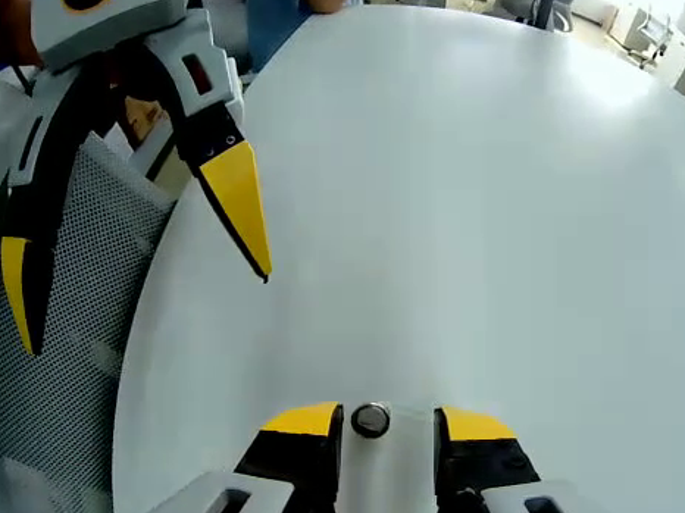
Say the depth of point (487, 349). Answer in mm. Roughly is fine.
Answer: 170 millimetres
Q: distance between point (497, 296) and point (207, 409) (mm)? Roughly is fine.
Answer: 203 millimetres
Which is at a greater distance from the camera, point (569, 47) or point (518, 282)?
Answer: point (569, 47)
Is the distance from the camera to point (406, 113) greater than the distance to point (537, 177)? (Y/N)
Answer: Y
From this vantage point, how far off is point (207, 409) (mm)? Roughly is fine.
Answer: 172 millimetres
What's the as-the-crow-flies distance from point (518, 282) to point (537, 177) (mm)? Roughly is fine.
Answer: 108 millimetres
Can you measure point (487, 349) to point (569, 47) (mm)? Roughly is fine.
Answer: 581 millimetres
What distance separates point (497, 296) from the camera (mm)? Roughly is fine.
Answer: 185 millimetres
